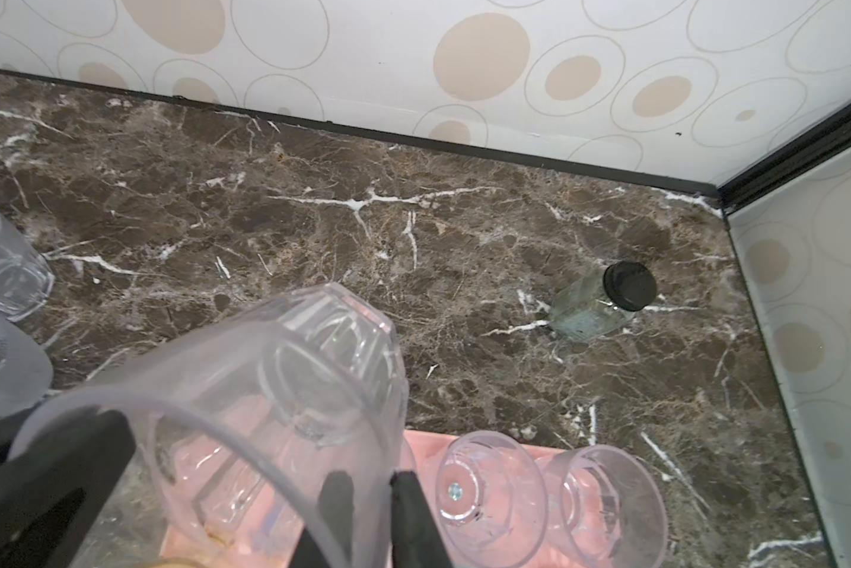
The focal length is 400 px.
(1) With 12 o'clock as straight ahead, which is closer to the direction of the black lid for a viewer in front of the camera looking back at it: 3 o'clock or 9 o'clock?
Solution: 9 o'clock
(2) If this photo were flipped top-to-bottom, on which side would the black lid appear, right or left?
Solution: right
